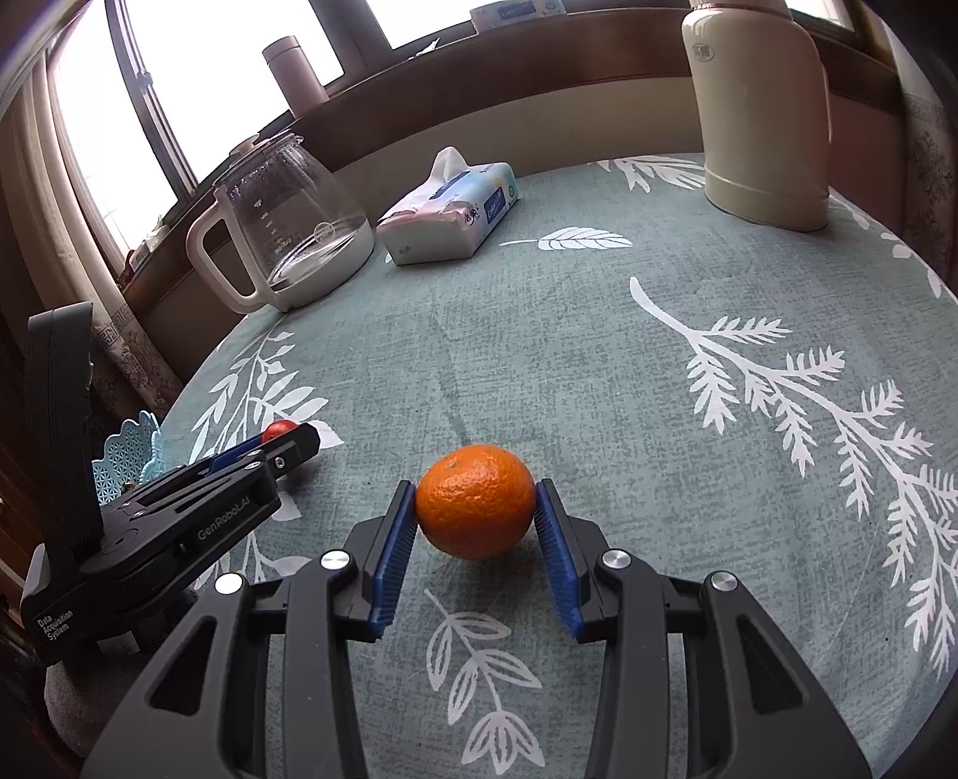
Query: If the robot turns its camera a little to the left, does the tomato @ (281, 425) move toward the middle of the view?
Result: Yes.
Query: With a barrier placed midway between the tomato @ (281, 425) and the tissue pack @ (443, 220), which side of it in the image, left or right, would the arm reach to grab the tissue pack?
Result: Right.
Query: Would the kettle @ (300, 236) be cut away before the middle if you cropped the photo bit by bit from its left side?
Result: Yes.
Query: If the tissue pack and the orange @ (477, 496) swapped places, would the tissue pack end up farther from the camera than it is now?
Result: No.
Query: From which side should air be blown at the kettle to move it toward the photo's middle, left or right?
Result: Left.
